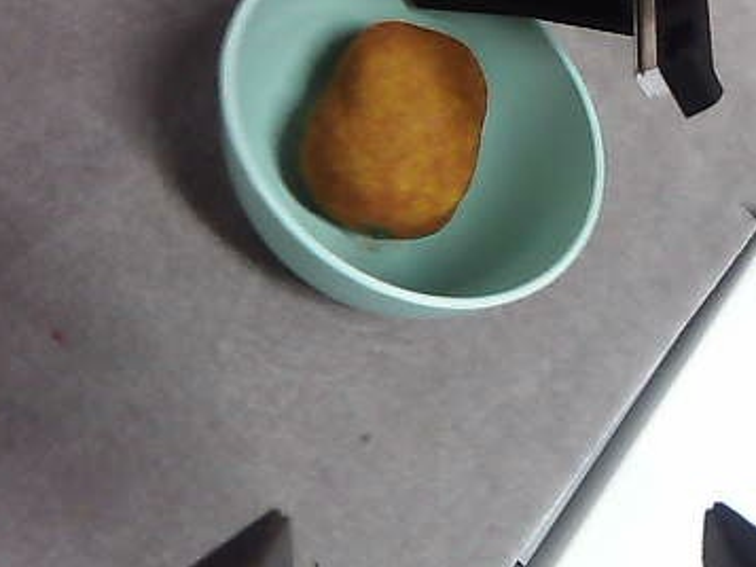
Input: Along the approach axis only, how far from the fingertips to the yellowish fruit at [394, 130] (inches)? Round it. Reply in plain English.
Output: The fingertips would draw even with the yellowish fruit at [394, 130] after a forward move of 7in.
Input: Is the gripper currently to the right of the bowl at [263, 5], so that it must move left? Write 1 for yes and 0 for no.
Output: 1
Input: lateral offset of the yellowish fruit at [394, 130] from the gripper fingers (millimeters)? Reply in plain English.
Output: The lateral offset of the yellowish fruit at [394, 130] from the gripper fingertips is 32mm left.
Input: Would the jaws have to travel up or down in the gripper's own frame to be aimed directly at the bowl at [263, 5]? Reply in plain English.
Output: In the end effector's frame, pointing straight at the bowl at [263, 5] requires the gripper to move up.
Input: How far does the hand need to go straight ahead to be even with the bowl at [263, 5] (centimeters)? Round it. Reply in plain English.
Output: Moving straight along its axis, the tool tip reaches the level of the bowl at [263, 5] after 18cm.
